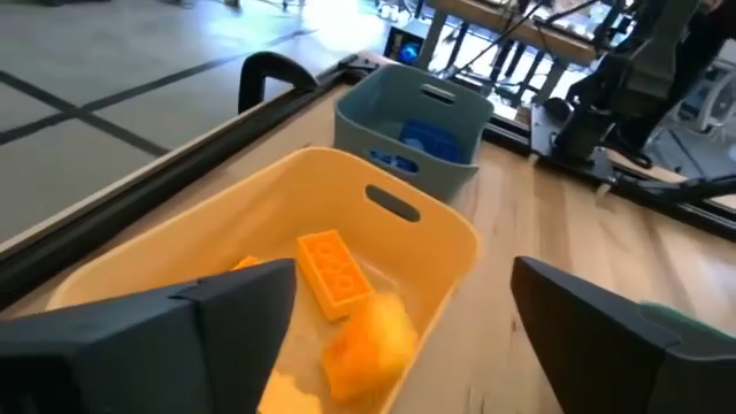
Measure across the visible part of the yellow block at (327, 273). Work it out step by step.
True size ≈ 3.8 cm
Edge pixels: (308, 286), (353, 258)
Apparent size = √((353 - 308)² + (286 - 258)²) = 53 px
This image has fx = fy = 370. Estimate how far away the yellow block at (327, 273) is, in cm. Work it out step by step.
Depth = focal length · true size / apparent size = 370 · 3.8 / 53 = 26.5 cm
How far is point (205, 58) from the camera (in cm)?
240.7
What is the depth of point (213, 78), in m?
2.22
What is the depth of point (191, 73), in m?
2.19
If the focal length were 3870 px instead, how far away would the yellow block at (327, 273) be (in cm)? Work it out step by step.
Depth = focal length · true size / apparent size = 3870 · 3.8 / 53 = 277.5 cm
